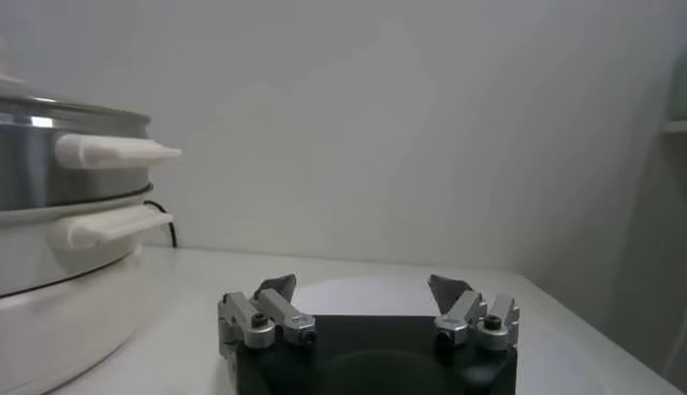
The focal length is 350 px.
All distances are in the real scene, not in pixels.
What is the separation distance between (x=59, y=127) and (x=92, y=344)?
17.8 cm

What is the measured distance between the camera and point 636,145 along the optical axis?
61.1cm

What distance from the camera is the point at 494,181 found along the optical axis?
0.62 m

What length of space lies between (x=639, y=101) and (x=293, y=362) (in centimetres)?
73.9

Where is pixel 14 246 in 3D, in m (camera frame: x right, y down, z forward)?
(-0.217, 0.031, 0.227)

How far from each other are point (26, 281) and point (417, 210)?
20.48 inches

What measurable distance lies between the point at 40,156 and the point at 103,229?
0.06 m

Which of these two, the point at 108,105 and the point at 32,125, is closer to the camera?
the point at 32,125

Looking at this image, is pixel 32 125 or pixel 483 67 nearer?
pixel 32 125

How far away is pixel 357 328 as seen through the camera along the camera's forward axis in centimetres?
15.5

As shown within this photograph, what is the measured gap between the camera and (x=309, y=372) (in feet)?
0.41

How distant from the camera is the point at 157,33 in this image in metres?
0.59

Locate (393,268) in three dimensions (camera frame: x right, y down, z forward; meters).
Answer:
(0.080, 0.122, 0.616)

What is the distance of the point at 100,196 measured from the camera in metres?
0.28

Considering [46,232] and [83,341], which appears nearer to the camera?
[46,232]

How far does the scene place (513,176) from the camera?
0.62 metres

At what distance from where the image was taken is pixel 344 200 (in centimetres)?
62.5

